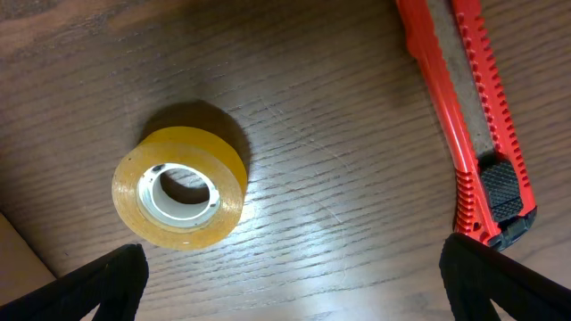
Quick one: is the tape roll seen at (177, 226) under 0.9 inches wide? nope
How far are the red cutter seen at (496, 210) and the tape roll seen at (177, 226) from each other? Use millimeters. Roughly 148 millimeters in a straight line.
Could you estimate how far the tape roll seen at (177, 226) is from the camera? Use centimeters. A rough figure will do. The depth is 13 centimeters.
